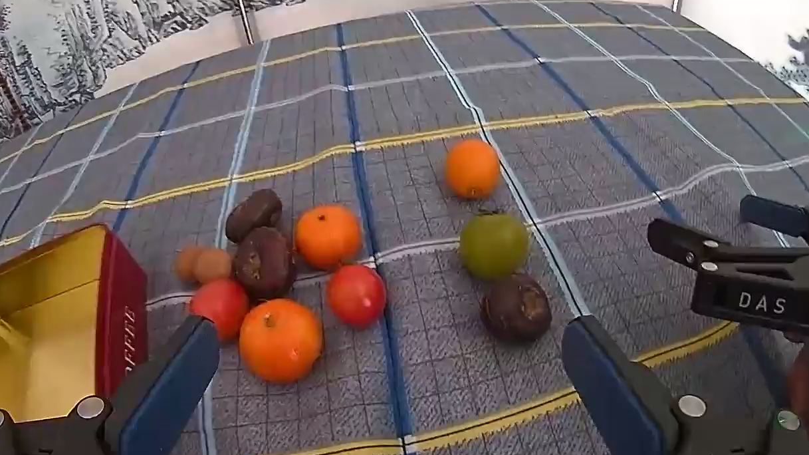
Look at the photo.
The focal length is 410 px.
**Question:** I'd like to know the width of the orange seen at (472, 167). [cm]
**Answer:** 3.5 cm

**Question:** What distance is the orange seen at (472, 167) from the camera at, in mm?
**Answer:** 251 mm

